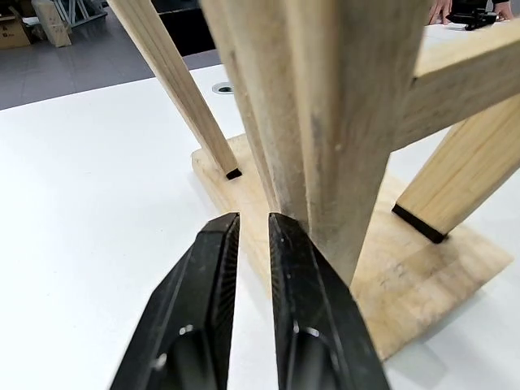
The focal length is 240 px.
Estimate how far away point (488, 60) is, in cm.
6.6
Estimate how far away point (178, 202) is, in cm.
24.4
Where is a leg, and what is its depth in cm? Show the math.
Location: (477, 156)
Opposite edges: (443, 140), (493, 191)
Size in the image = √((493 - 443)² + (191 - 140)²) = 71 px
Real size ≈ 4.1 cm
Depth = focal length · real size / size in the image = 240 · 4.1 / 71 = 13.9 cm
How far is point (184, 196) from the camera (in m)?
0.25
